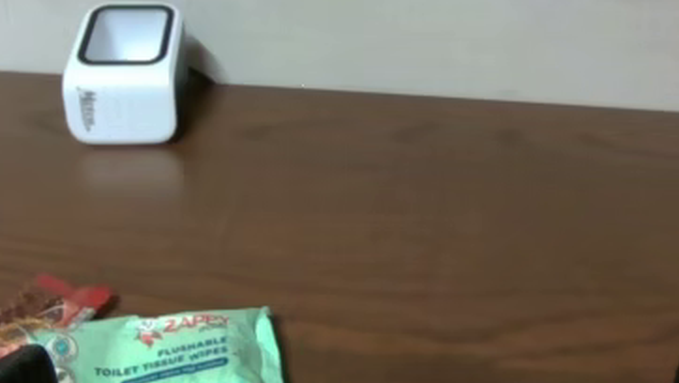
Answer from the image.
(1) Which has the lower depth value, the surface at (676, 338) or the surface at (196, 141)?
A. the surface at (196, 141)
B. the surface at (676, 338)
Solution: B.
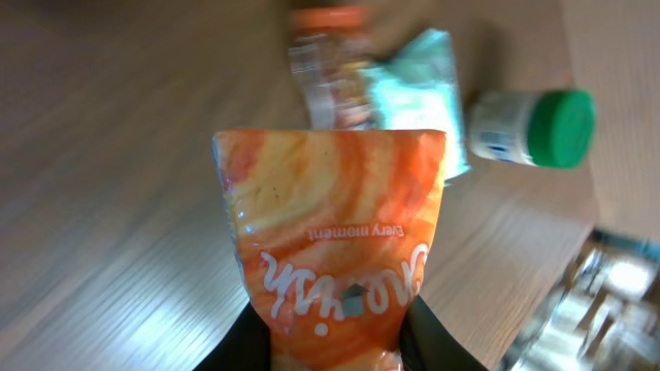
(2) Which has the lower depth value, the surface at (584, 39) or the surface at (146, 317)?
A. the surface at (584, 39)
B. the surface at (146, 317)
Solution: B.
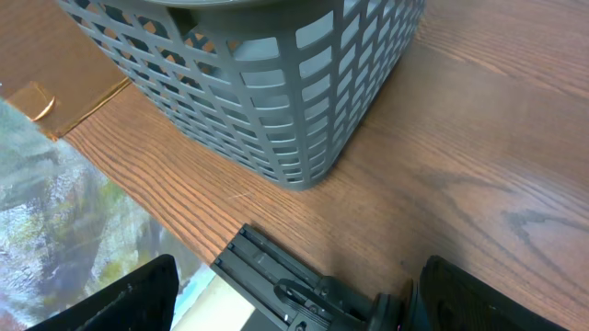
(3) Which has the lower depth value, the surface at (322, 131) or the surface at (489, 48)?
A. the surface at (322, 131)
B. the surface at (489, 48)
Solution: A.
